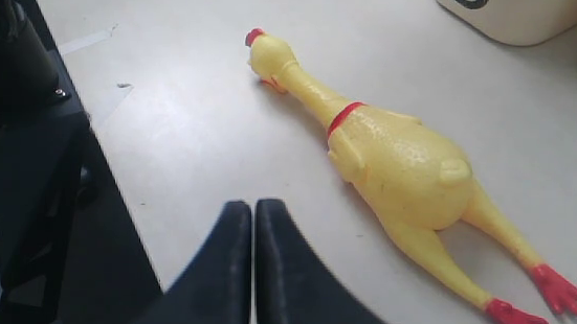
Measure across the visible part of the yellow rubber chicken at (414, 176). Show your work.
True size ≈ 8.3 cm
Edges: (374, 211), (453, 143)
Size in the image = sqrt((453 - 374)^2 + (211 - 143)^2) = 104 px
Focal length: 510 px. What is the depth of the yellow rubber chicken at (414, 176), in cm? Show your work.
Depth = focal length * true size / size in the image = 510 * 8.3 / 104 = 40.7 cm
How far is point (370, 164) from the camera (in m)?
0.42
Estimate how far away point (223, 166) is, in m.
0.49
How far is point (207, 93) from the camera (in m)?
0.56
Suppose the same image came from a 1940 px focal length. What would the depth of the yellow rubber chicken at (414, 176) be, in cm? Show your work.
Depth = focal length * true size / size in the image = 1940 * 8.3 / 104 = 154.8 cm
